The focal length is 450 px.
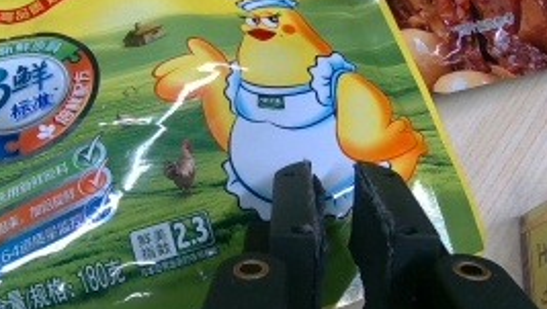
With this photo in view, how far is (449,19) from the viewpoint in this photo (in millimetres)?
154

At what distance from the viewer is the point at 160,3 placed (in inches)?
5.29

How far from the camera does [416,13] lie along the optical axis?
157mm

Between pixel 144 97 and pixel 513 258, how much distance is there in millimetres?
115

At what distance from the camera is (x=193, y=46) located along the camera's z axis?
127 mm

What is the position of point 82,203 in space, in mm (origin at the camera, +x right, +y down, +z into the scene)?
(-45, 12, 106)

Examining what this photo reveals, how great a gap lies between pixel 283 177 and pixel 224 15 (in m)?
0.062

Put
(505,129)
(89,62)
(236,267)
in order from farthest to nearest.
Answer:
1. (505,129)
2. (89,62)
3. (236,267)

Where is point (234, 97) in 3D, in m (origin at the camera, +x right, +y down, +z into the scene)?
(-0.010, -0.015, 0.120)

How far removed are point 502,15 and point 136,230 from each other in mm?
142

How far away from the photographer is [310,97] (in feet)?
0.407

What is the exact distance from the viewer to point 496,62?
0.150m

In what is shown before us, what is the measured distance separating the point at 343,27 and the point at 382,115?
0.113 feet

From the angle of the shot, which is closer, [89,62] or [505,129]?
[89,62]

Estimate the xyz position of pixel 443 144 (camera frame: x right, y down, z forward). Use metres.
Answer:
(0.050, -0.003, 0.130)

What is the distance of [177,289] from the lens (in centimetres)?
10.2

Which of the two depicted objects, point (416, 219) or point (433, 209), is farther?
point (433, 209)

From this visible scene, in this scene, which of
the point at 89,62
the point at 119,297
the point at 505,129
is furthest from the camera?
the point at 505,129

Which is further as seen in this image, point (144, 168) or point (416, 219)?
point (144, 168)

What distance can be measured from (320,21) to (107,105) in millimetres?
69

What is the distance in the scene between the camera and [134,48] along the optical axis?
126 mm

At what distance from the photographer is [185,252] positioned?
0.104m

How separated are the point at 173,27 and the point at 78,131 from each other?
0.131 feet
